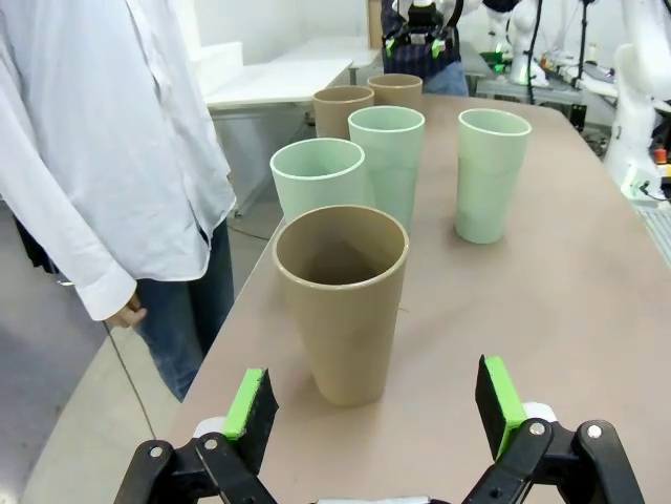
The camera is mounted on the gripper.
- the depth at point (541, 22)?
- 84.3 in
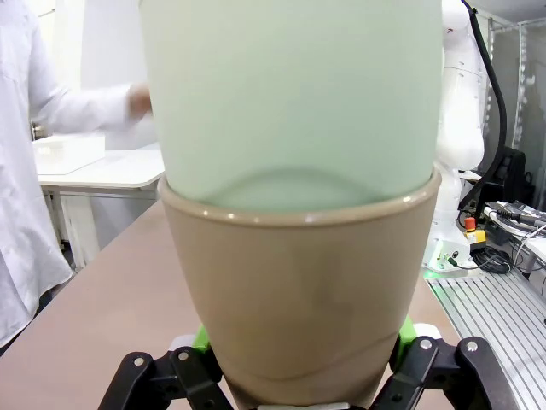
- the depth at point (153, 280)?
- 18.4 in
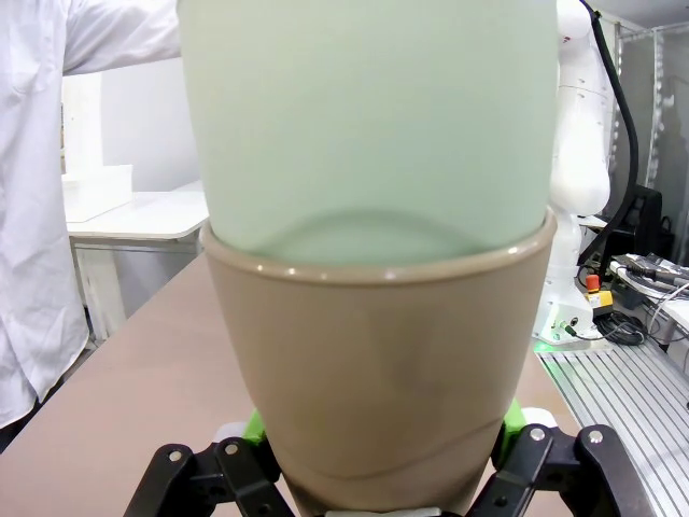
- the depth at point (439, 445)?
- 3.2 in
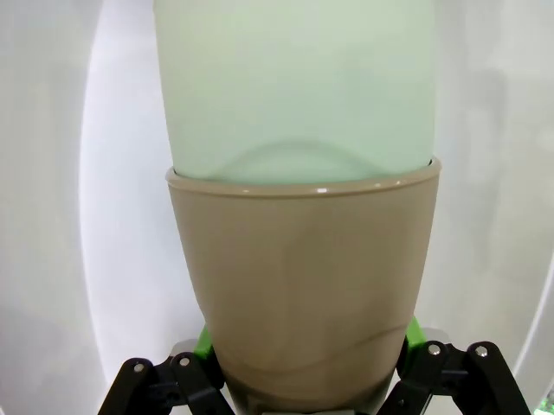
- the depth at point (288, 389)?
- 3.4 in
